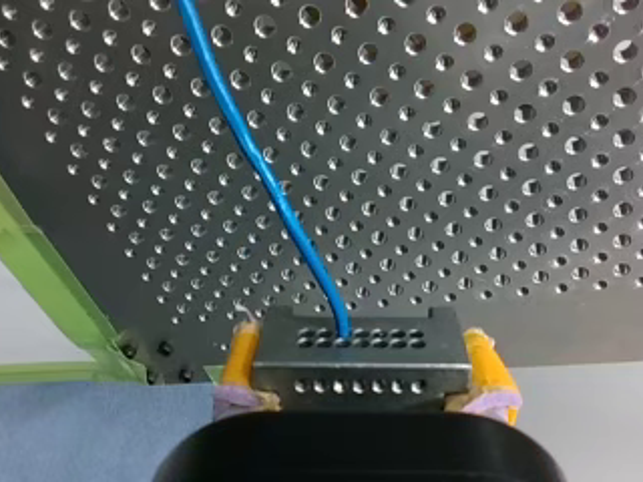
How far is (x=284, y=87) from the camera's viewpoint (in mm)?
275

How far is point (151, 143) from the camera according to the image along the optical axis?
310mm

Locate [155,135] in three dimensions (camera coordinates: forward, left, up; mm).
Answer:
(305, 81, 52)

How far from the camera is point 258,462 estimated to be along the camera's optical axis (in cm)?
7.8

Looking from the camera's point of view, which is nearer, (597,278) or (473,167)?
(473,167)

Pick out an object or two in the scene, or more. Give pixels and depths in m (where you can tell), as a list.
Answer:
- dark grey rectangular connector (358, 374): 0.112 m
- perforated metal table (577, 151): 0.270 m
- thin blue cable (258, 163)

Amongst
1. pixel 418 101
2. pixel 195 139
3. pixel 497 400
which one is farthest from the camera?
pixel 195 139

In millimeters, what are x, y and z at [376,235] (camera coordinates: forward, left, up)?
(327, -30, 3)

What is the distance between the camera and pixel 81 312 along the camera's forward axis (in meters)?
0.414

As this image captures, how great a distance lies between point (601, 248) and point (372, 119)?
13.5 centimetres

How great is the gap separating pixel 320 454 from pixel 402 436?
0.011 meters

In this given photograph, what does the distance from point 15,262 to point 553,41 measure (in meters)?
0.334

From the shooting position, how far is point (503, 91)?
0.258 metres

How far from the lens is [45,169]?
0.334m

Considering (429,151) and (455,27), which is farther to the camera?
(429,151)

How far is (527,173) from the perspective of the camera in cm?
28.1

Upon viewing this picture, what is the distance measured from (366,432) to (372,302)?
10.96 inches

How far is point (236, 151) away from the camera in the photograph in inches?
11.96
